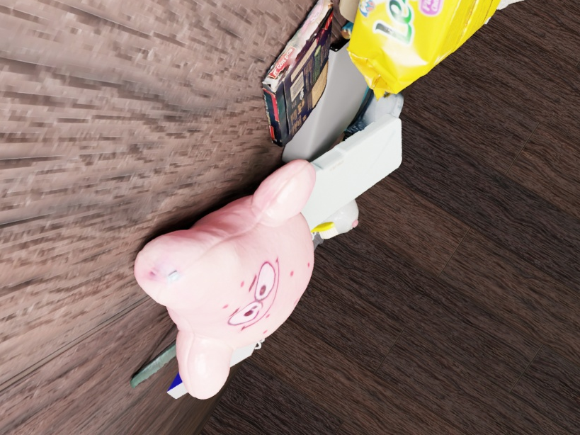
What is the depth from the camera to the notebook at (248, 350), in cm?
73.6
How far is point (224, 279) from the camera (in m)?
0.431
